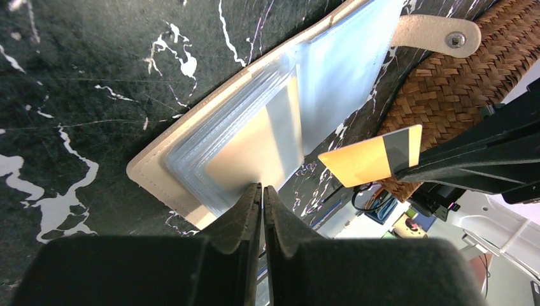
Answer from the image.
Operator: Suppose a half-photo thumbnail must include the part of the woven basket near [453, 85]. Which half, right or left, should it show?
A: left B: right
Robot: B
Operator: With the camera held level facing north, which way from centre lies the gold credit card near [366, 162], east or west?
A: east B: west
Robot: A
